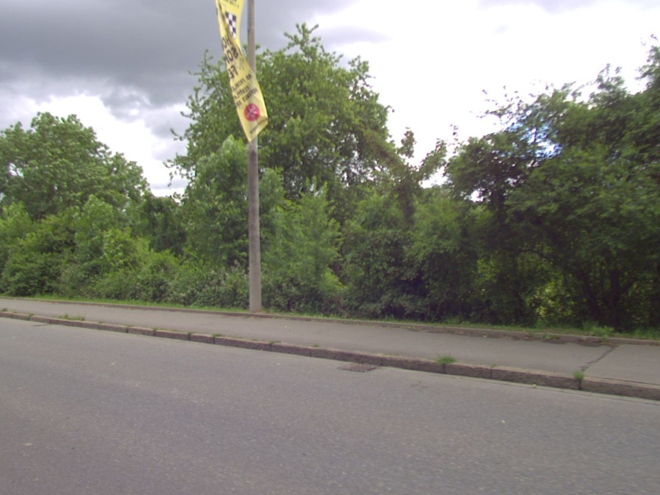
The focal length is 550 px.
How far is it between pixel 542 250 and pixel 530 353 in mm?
3686

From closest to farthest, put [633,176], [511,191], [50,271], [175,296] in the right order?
[633,176] → [511,191] → [175,296] → [50,271]

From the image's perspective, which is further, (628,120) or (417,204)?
(417,204)

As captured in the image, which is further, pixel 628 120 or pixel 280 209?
pixel 280 209

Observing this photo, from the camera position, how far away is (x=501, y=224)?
10798 mm

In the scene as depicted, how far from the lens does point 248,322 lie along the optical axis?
40.3 ft

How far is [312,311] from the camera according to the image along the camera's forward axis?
14448 mm

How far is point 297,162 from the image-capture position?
26.1 meters

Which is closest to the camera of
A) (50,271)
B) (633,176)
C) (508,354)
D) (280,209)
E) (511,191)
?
(508,354)

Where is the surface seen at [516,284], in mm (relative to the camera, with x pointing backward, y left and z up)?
(-12065, -3954, -770)

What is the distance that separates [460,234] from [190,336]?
18.3ft

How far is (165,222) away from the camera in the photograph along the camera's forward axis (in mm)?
32515

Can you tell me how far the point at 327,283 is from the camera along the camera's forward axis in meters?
15.0

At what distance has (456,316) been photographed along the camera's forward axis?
11.7 meters

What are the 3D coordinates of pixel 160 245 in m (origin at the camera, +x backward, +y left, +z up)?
(-30.97, 9.61, 0.10)

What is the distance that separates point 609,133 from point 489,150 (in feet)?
7.04

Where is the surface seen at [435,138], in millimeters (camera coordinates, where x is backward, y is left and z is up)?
(-12357, -2290, 2303)

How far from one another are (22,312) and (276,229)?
8.55 meters

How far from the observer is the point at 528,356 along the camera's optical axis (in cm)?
773

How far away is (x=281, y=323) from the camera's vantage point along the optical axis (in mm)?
11940

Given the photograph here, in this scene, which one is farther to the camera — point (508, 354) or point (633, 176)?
point (633, 176)

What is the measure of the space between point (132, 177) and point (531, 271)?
49942 millimetres

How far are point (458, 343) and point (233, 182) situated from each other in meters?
12.2
